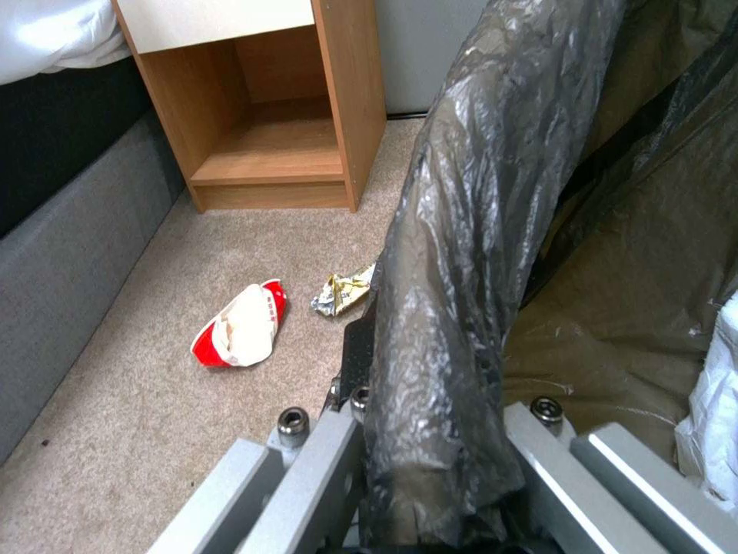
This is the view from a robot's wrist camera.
Depth comparison of the surface at x=92, y=428 and the surface at x=167, y=318: the farther is the surface at x=167, y=318.
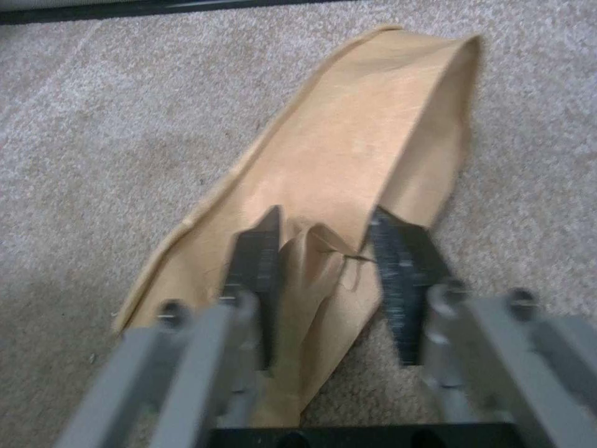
Depth comparison of the surface at x=107, y=142 and the surface at x=442, y=223: the farther is the surface at x=107, y=142.
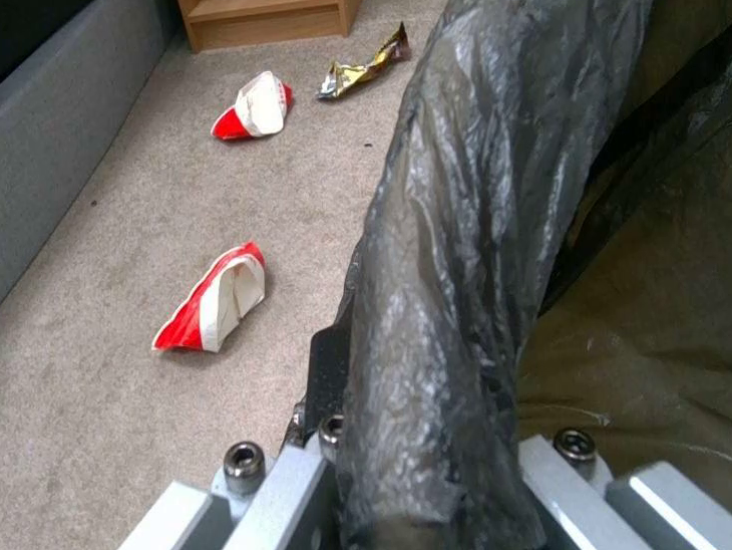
Depth comparison of the surface at x=76, y=439 and the surface at x=232, y=150: the farther is the surface at x=232, y=150.
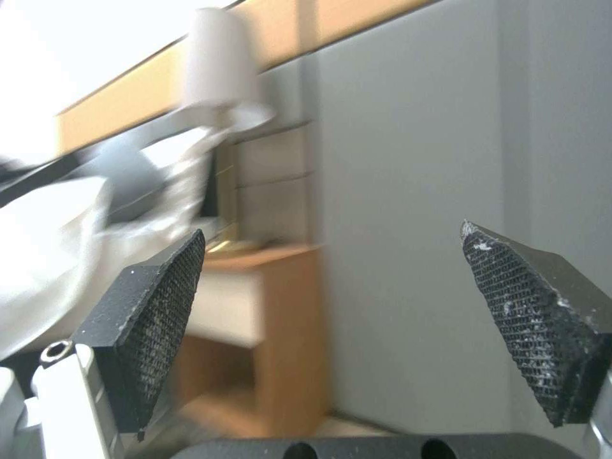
Depth comparison of the surface at x=487, y=208 and the surface at x=165, y=421: the farther is the surface at x=165, y=421.
